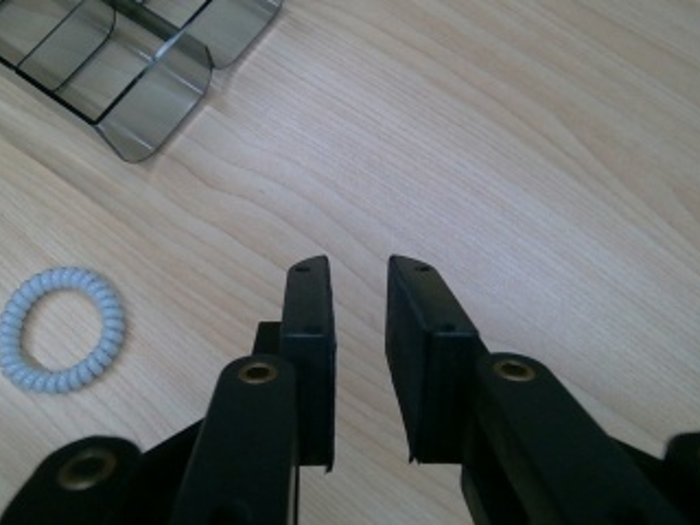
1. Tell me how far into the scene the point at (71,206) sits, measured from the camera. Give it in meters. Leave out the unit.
0.21
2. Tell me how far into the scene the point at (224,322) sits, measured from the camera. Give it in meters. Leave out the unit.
0.20
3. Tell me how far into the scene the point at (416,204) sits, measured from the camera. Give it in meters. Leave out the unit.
0.22
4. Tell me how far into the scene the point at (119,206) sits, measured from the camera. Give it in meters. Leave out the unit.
0.21
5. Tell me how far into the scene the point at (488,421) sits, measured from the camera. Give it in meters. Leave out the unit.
0.07
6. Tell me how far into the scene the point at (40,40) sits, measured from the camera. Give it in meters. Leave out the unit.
0.23
